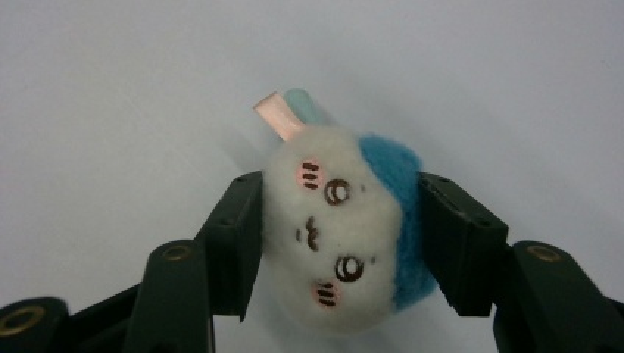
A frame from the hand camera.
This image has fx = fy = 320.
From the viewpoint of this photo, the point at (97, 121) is 0.146 metres away.
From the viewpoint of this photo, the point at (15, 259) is 0.134 metres away.
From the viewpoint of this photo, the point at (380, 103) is 0.146 metres away.
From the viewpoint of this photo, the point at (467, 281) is 0.068 metres away.
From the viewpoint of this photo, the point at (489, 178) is 0.138 metres away.
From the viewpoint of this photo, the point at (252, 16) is 0.156 metres away.
